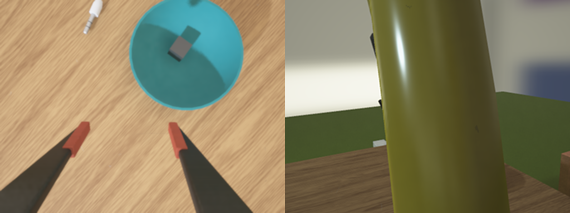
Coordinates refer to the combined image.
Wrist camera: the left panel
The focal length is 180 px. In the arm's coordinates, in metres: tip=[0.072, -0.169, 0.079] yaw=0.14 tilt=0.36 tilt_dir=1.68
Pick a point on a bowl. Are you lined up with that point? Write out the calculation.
Bowl: pixel (200, 64)
Spot straight below the gripper: (134, 117)
Offset right in the image ≈ 0.096 m
Offset up in the image ≈ 0.077 m
Image right, in the arm's axes = (cos(yaw), sin(yaw)) = (cos(0.14), sin(0.14)) = (0.990, 0.140)
Image up, in the arm's axes = (-sin(yaw), cos(yaw)) = (-0.140, 0.990)
Move = offset right × image right + offset up × image up = 0.096 × (0.990, 0.140) + 0.077 × (-0.140, 0.990) = (0.084, 0.090) m
Goal = tip + move = (0.072, -0.169) + (0.084, 0.090) = (0.156, -0.079) m
Distance to move = √(0.084² + 0.090²) = 0.123 m
Lined up (within 0.02 m)? 0.123 ≥ 0.02, so no
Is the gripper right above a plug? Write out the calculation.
Plug: pixel (94, 14)
Spot straight below the gripper: (134, 117)
Offset right in the image ≈ -0.056 m
Offset up in the image ≈ 0.146 m
Image right, in the arm's axes = (cos(yaw), sin(yaw)) = (cos(0.14), sin(0.14)) = (0.990, 0.140)
Image up, in the arm's axes = (-sin(yaw), cos(yaw)) = (-0.140, 0.990)
Move = offset right × image right + offset up × image up = -0.056 × (0.990, 0.140) + 0.146 × (-0.140, 0.990) = (-0.076, 0.137) m
Goal = tip + move = (0.072, -0.169) + (-0.076, 0.137) = (-0.004, -0.032) m
Distance to move = √((-0.076)² + 0.137²) = 0.157 m
Lined up (within 0.02 m)? 0.157 ≥ 0.02, so no
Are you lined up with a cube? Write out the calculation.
Cube: pixel (179, 49)
Spot straight below the gripper: (134, 117)
Offset right in the image ≈ 0.060 m
Offset up in the image ≈ 0.092 m
Image right, in the arm's axes = (cos(yaw), sin(yaw)) = (cos(0.14), sin(0.14)) = (0.990, 0.140)
Image up, in the arm's axes = (-sin(yaw), cos(yaw)) = (-0.140, 0.990)
Move = offset right × image right + offset up × image up = 0.060 × (0.990, 0.140) + 0.092 × (-0.140, 0.990) = (0.047, 0.099) m
Goal = tip + move = (0.072, -0.169) + (0.047, 0.099) = (0.119, -0.070) m
Distance to move = √(0.047² + 0.099²) = 0.110 m
Lined up (within 0.02 m)? 0.110 ≥ 0.02, so no
